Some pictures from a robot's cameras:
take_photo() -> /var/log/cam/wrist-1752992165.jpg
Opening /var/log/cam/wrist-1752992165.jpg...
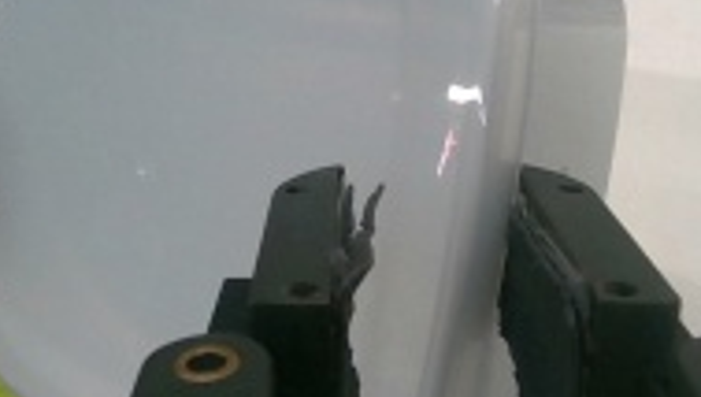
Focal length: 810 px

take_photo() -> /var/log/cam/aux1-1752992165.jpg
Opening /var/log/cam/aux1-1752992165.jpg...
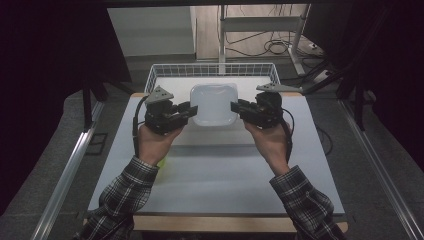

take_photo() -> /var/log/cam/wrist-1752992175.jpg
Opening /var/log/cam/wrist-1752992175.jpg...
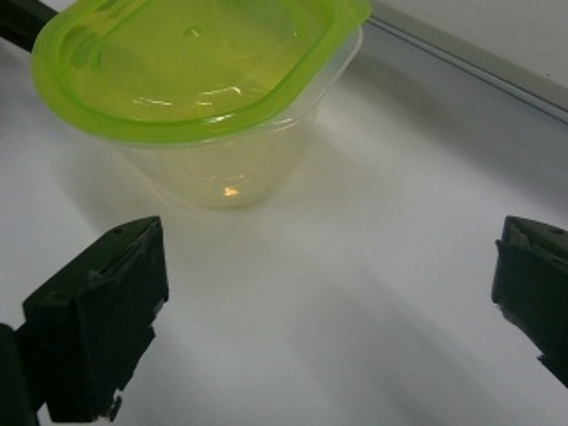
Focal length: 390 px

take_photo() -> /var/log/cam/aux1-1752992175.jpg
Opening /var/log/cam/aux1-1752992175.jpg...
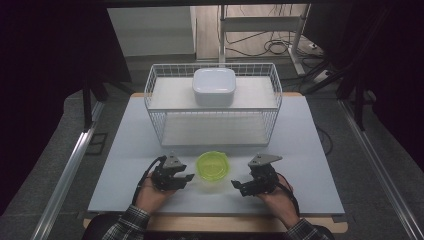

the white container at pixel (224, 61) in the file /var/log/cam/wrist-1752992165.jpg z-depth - 14.8 centimeters
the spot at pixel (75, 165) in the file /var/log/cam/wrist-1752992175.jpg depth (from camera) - 18.8 centimeters
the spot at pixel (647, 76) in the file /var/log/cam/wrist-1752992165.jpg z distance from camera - 22.8 centimeters
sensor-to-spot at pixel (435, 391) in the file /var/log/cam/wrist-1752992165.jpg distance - 11.3 centimeters
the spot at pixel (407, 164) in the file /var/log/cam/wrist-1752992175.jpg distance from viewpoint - 16.8 centimeters
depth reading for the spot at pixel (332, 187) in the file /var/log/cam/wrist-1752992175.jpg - 16.6 centimeters
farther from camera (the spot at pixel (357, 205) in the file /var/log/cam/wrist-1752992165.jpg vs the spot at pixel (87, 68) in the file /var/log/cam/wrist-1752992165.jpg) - the spot at pixel (87, 68) in the file /var/log/cam/wrist-1752992165.jpg
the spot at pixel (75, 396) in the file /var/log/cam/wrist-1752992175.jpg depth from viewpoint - 6.4 centimeters
